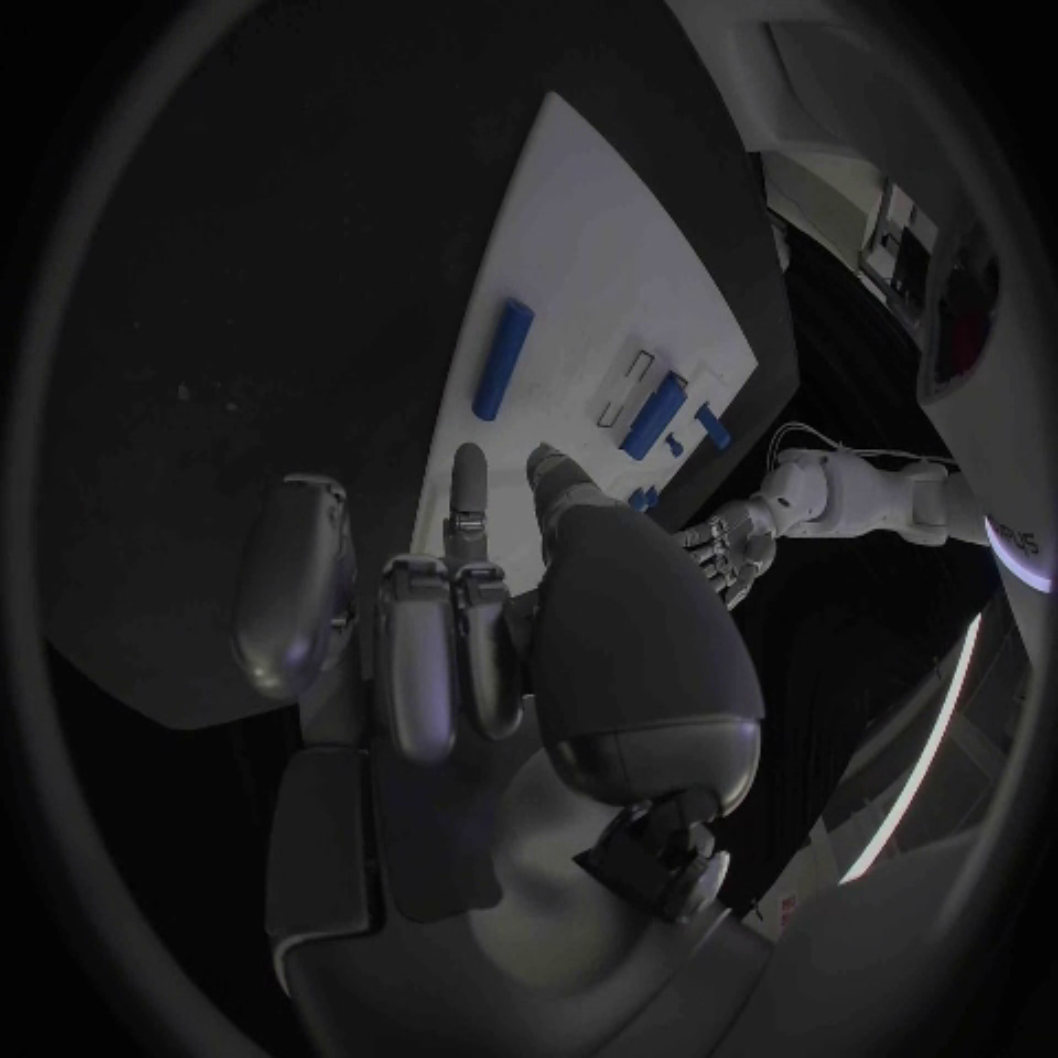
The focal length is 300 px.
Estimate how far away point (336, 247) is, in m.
0.078
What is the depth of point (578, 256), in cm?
12.5
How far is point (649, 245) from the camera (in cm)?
13.4
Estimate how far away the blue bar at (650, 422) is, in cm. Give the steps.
True size: about 6.6 cm
Edge pixels: (628, 455), (681, 379)
Apparent size = sqrt((681 - 628)^2 + (455 - 379)^2) = 93 px
Distance = focal length * true size / apparent size = 300 * 6.6 / 93 = 21.3 cm
